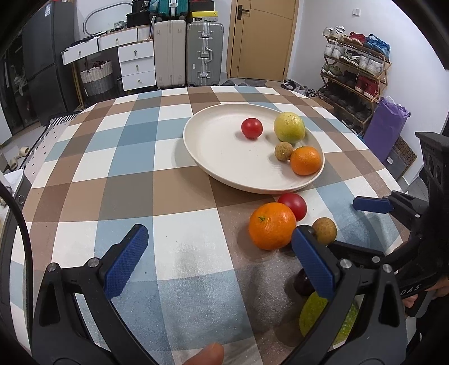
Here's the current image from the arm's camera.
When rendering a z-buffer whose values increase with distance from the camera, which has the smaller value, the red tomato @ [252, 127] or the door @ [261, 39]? the red tomato
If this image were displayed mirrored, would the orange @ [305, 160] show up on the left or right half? left
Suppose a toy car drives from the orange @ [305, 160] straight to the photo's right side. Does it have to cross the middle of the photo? no
